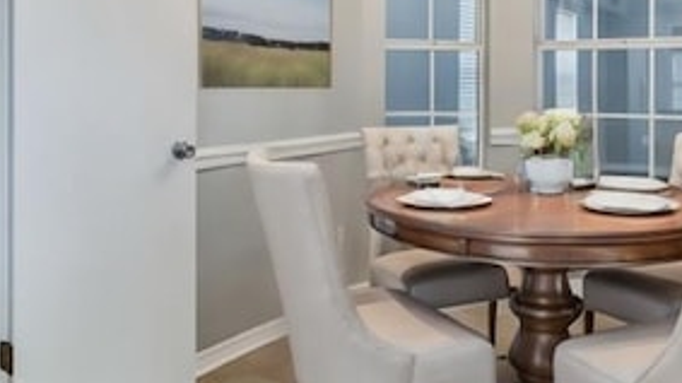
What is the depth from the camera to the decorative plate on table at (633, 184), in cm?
261.3
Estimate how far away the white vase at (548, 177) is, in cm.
249.4
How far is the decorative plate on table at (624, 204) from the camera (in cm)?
218.2
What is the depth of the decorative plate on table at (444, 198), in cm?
224.6
